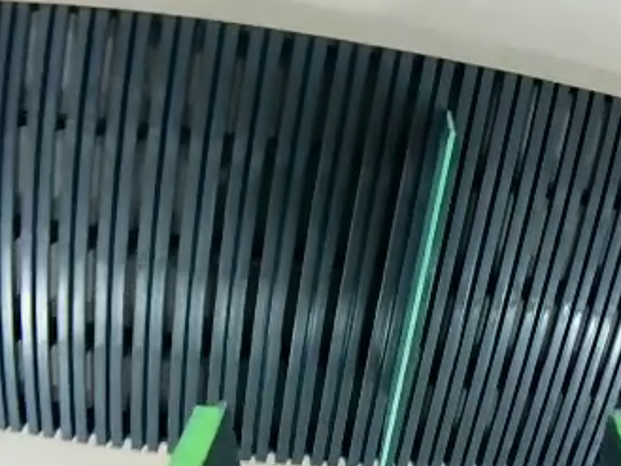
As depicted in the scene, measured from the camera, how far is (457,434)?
289 millimetres

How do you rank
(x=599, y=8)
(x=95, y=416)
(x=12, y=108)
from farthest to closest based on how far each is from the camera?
(x=95, y=416) → (x=599, y=8) → (x=12, y=108)

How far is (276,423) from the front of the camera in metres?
0.284

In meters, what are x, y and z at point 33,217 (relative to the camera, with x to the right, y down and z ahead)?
(-0.108, -0.006, 0.248)

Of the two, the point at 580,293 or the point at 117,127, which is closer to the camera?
the point at 117,127

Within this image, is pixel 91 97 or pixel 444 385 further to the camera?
pixel 444 385

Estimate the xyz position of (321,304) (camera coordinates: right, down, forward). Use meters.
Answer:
(0.004, 0.028, 0.264)

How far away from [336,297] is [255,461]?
8.4 centimetres

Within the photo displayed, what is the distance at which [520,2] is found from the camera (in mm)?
254

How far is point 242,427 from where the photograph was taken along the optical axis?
0.284 m

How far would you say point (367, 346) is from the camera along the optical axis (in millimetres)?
275

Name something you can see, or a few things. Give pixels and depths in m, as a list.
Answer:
- long black ribbed rack (89, 240): 0.252 m

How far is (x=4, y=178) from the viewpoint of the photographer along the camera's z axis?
0.793 feet

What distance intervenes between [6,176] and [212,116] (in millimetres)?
84

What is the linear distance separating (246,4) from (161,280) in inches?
4.34

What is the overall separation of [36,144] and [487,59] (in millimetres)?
180

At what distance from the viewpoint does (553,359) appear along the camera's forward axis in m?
0.278

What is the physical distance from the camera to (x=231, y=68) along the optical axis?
0.235 m
